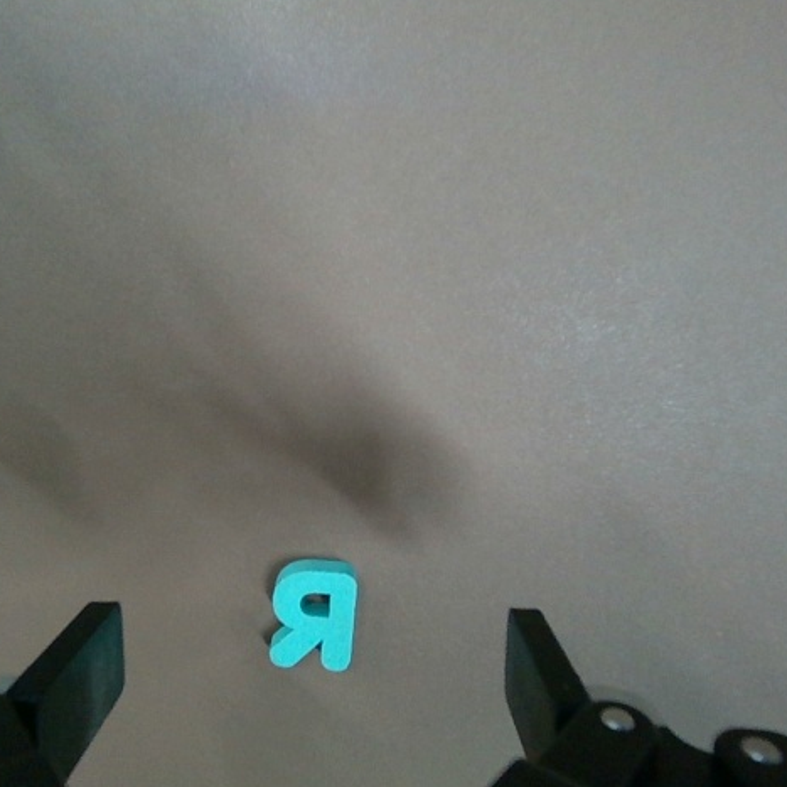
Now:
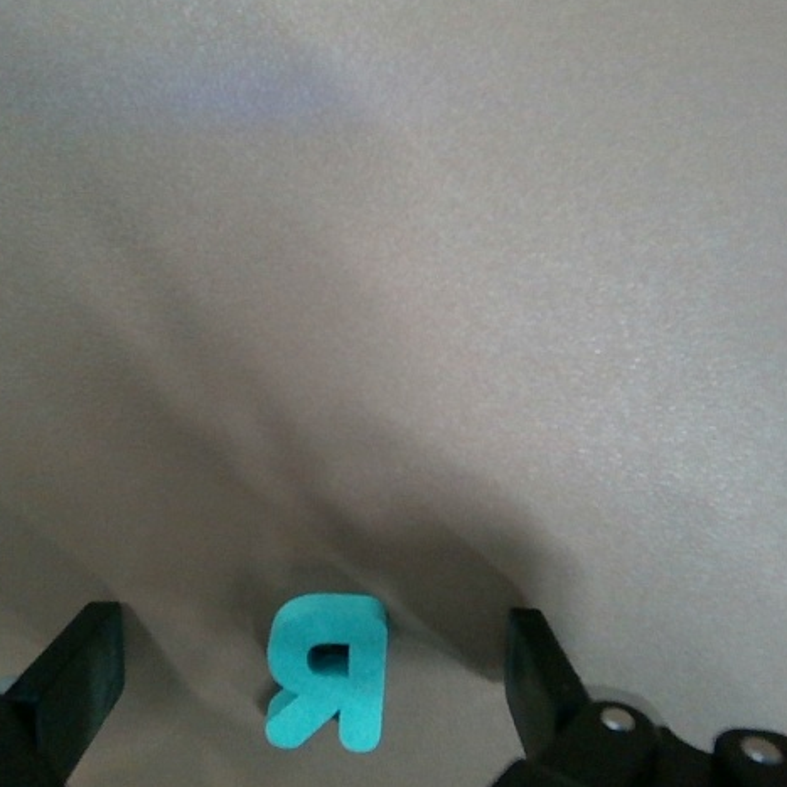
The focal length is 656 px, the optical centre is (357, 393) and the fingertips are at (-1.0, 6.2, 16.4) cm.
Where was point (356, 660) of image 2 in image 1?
[335, 606]
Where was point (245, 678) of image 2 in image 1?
[251, 614]
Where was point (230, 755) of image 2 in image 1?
[242, 672]
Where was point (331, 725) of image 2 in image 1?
[315, 652]
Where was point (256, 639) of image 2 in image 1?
[260, 585]
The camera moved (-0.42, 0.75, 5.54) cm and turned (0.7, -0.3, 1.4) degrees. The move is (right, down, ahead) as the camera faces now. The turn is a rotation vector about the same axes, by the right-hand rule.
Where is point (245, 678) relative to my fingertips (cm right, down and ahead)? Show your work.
Same point in image 1: (251, 614)
Lens distortion: small
Corrected for the turn = (251, 614) rotated by (-0.7, 0.3, -1.4) degrees = (260, 625)
Parallax in y = 625 - 678 = -53 px
Pixels from centre = 625 - 393 = 232 px
Depth = (focal length * move down - pixels from centre * move ahead) / parallax = (656 * 0.75 - 232 * 5.54) / (-53) = (492 - 1285.28) / (-53) = -793.28 / (-53) = 15.0 cm
Right of the camera = (x - centre x) * depth / focal length = (245 - 357) * 15.0 / 656 = -2.6 cm
Down from the camera = (y - centre y) * depth / focal length = (678 - 393) * 15.0 / 656 = 6.5 cm
Offset = (right, down, depth) - fingertips = (-2.6, 6.5, 15.0) - (-1.0, 6.2, 16.4) = (-1.6, 0.3, -1.4) cm
Would closing now pinch that exact spot? yes
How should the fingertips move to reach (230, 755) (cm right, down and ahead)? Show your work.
Same point in image 1: (242, 672)
Lens distortion: small
Corrected for the turn = (242, 672) rotated by (-0.7, 0.3, -1.4) degrees = (252, 684)
Parallax in y = 684 - 755 = -71 px
Pixels from centre = 684 - 393 = 291 px
Depth = (focal length * move down - pixels from centre * move ahead) / parallax = (656 * 0.75 - 291 * 5.54) / (-71) = (492 - 1612.14) / (-71) = -1120.14 / (-71) = 15.8 cm
Right of the camera = (x - centre x) * depth / focal length = (230 - 357) * 15.8 / 656 = -3.1 cm
Down from the camera = (y - centre y) * depth / focal length = (755 - 393) * 15.8 / 656 = 8.7 cm
Offset = (right, down, depth) - fingertips = (-3.1, 8.7, 15.8) - (-1.0, 6.2, 16.4) = (-2.1, 2.5, -0.6) cm
Would closing now pinch that exact spot? no
